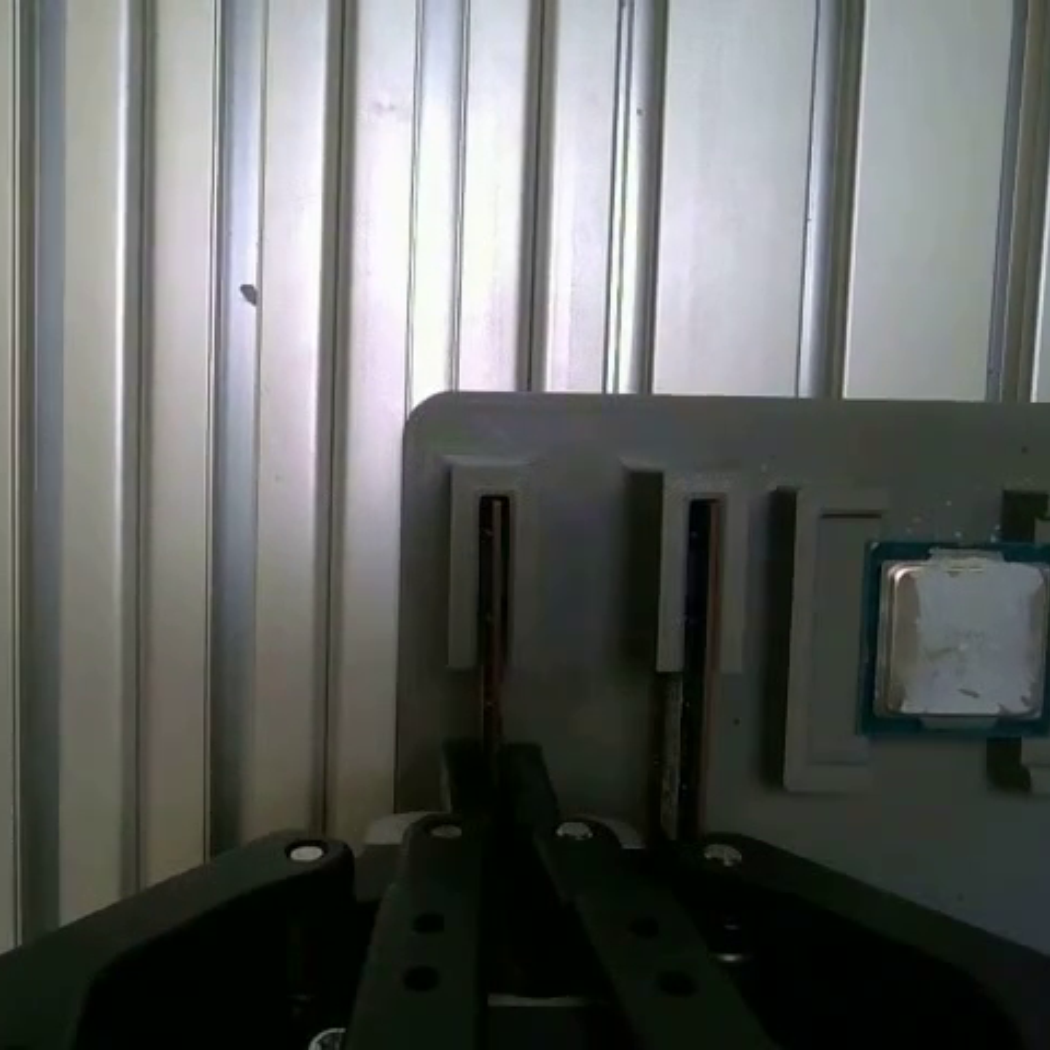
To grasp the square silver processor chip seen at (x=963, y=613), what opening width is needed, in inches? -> Something like 1.2 in.
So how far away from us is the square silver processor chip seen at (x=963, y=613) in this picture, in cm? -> Maybe 15.7 cm.
